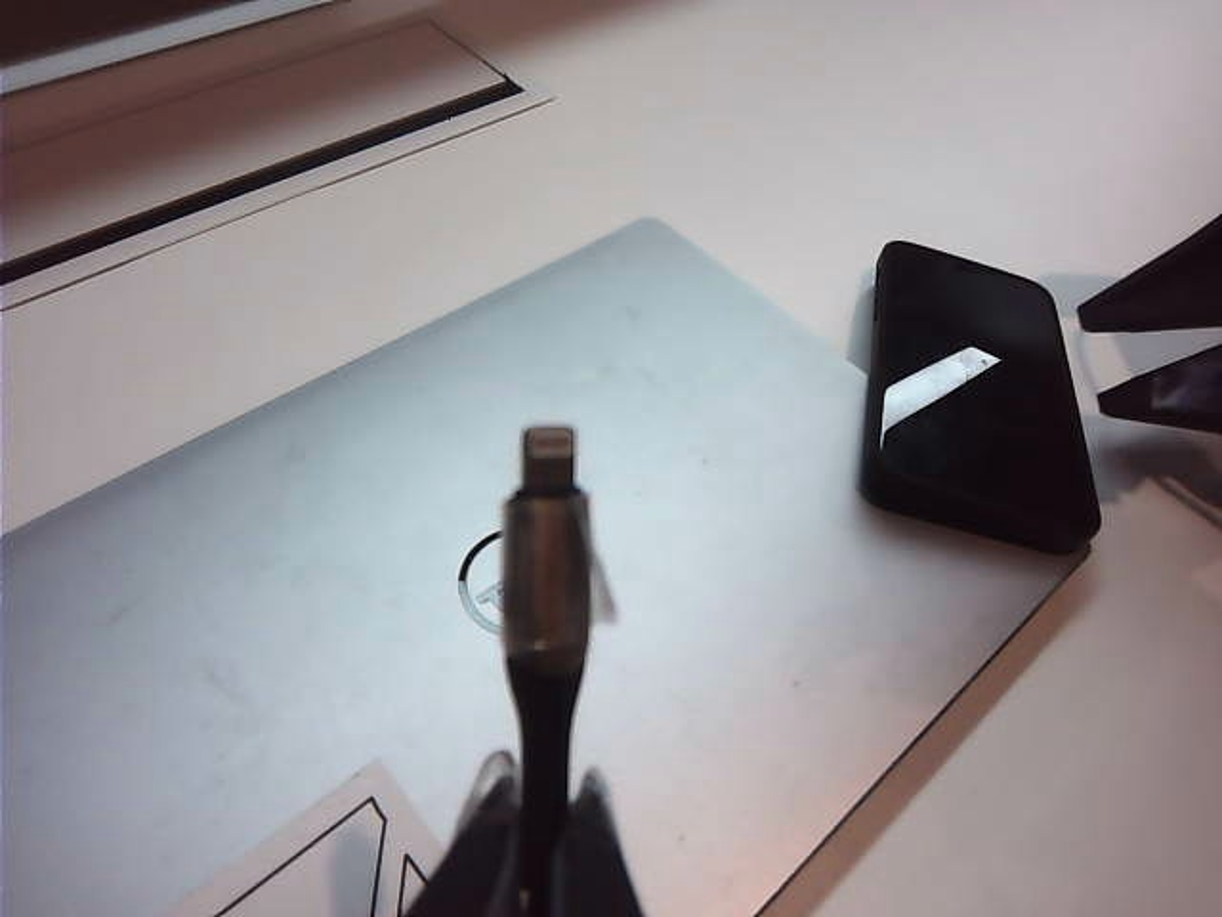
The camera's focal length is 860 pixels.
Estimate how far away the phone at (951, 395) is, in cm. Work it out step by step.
True size ≈ 8.5 cm
Endpoints: (868, 388), (1077, 406)
Apparent size = √((1077 - 868)² + (406 - 388)²) = 210 px
Depth = focal length · true size / apparent size = 860 · 8.5 / 210 = 34.8 cm
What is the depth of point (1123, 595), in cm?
31.4
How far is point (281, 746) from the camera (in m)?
0.236
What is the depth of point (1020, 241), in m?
0.439
